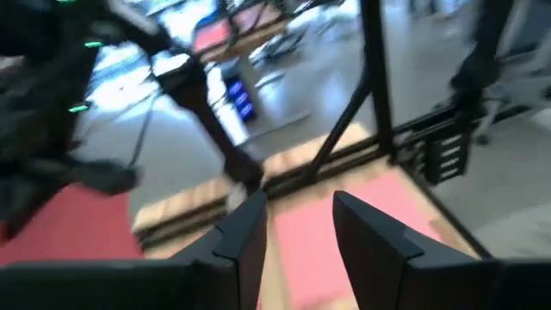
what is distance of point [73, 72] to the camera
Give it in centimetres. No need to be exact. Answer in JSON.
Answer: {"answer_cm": 24}
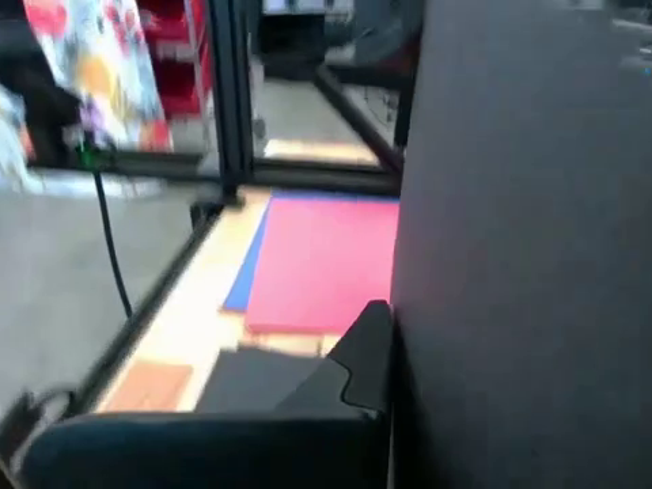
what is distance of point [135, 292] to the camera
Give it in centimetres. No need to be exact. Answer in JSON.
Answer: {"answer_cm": 162}
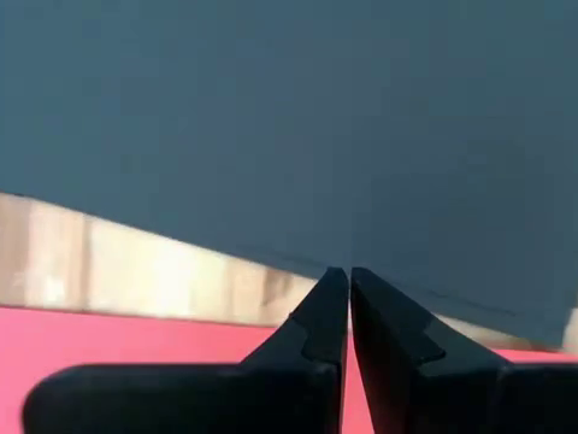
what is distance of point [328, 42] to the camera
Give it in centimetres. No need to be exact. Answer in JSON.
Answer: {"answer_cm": 14}
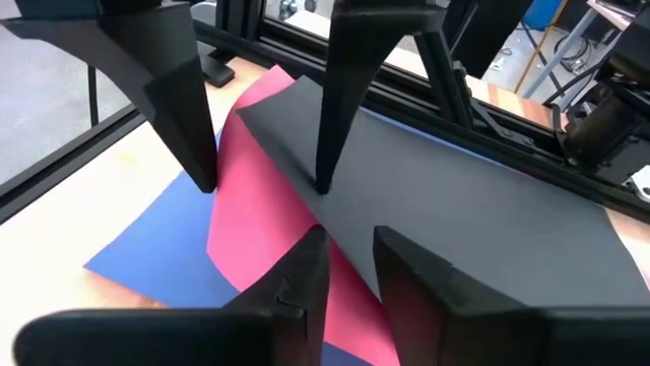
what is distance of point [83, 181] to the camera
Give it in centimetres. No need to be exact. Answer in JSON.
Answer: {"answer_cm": 18}
